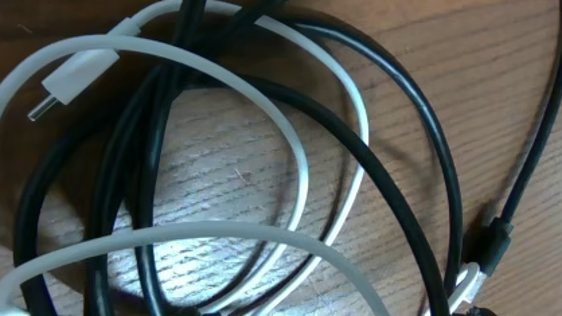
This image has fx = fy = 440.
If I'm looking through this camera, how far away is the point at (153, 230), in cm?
The camera is 11.0 centimetres from the point at (153, 230).

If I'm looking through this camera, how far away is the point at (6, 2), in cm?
The camera is 10.5 centimetres from the point at (6, 2).

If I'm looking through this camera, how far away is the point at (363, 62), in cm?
The camera is 13.5 centimetres from the point at (363, 62).

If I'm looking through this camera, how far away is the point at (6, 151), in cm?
The camera is 11.2 centimetres from the point at (6, 151).

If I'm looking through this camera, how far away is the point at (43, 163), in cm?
The camera is 11.2 centimetres from the point at (43, 163).

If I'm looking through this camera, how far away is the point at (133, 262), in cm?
The camera is 12.9 centimetres from the point at (133, 262).

